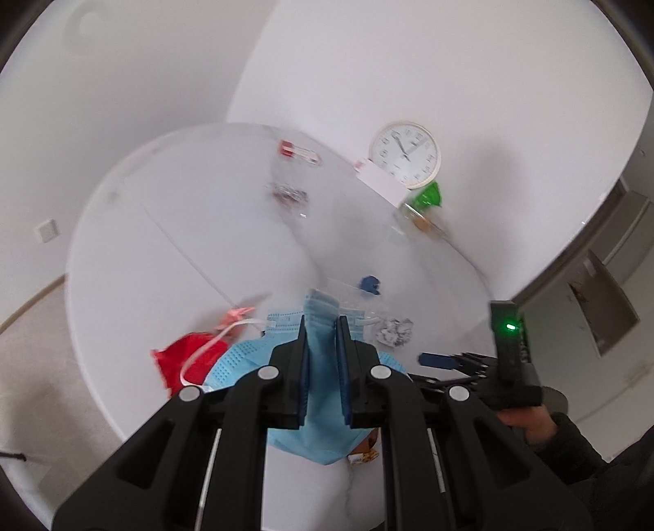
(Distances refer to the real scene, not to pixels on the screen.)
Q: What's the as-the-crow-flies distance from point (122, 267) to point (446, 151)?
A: 96.6 cm.
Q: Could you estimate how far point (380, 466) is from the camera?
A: 25.8 cm.
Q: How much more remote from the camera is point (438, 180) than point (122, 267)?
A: 54.6 cm.
